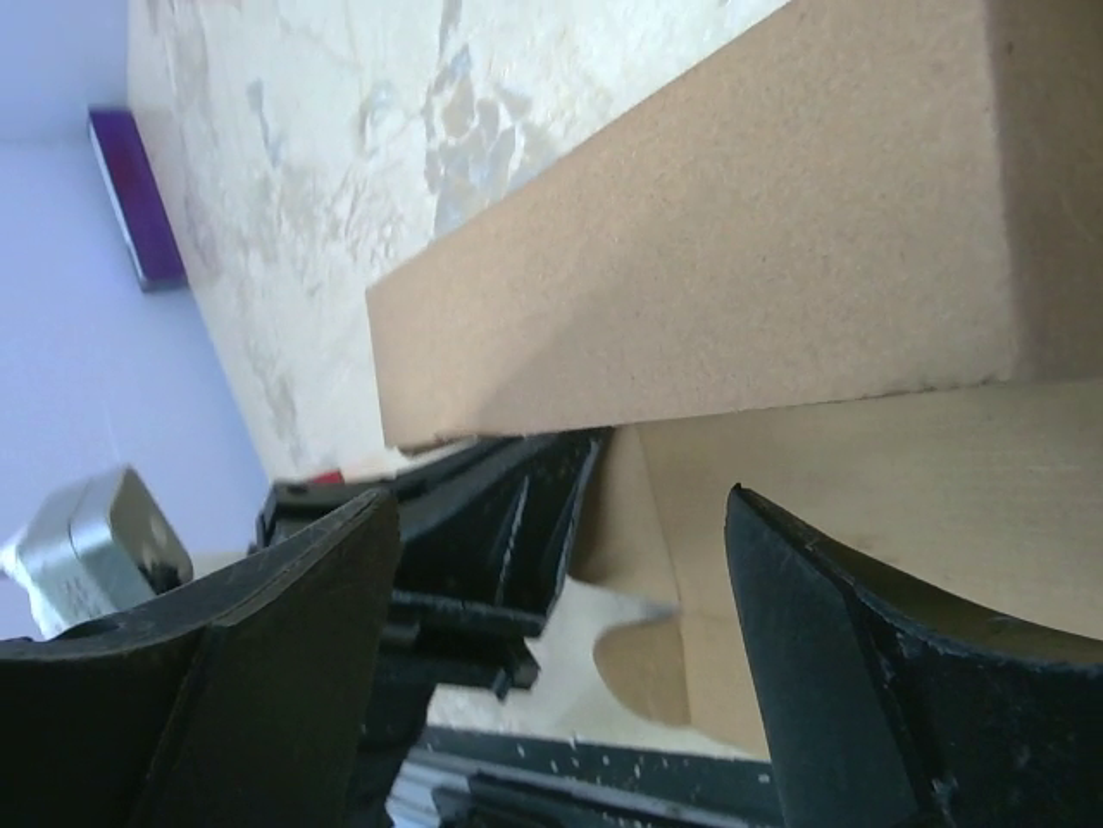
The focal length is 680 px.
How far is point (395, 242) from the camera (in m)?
0.365
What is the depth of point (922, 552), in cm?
19.0
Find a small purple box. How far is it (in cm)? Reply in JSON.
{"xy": [116, 142], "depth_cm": 70.5}
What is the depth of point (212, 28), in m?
0.475
